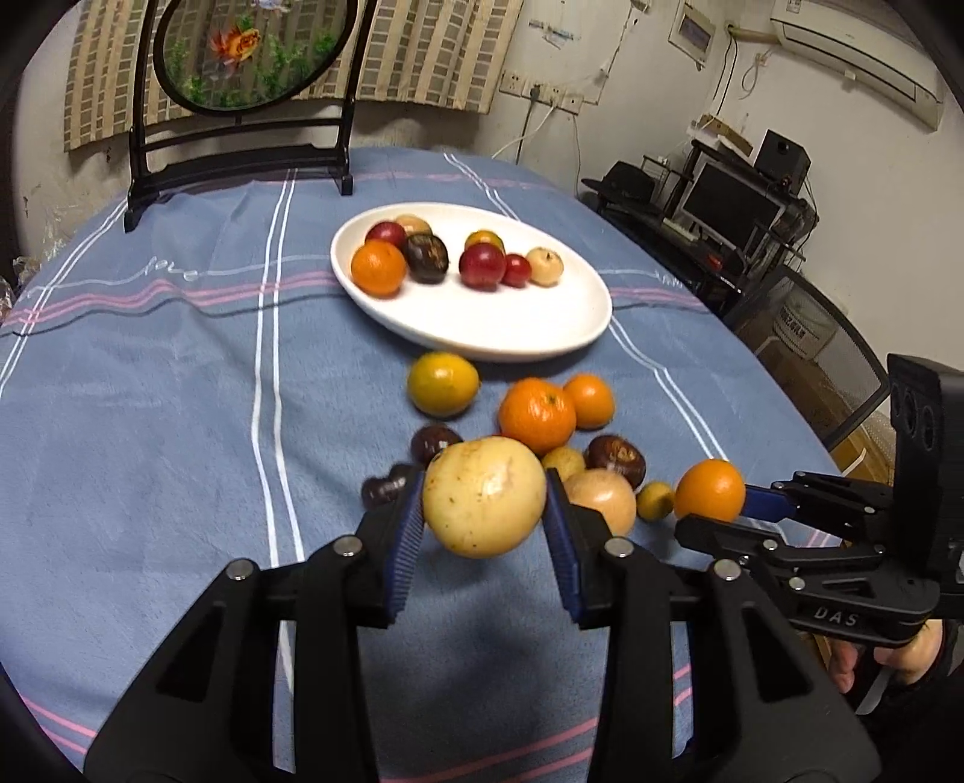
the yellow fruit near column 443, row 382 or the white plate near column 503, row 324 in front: the yellow fruit
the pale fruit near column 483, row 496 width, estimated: 0.04 metres
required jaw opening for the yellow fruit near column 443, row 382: 0.04 metres
